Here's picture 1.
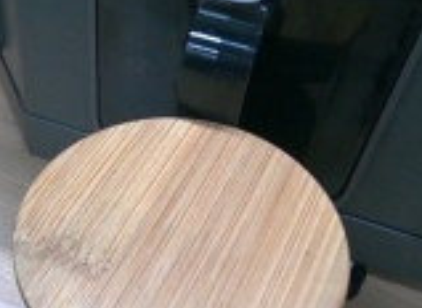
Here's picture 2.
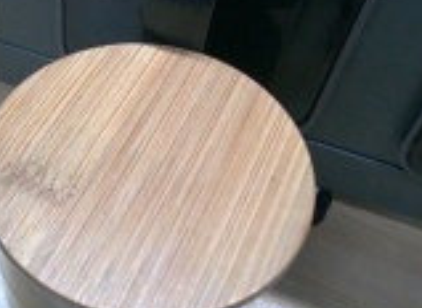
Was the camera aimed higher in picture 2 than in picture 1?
no

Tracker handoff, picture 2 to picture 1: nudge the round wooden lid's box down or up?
down

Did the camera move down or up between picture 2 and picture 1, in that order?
up

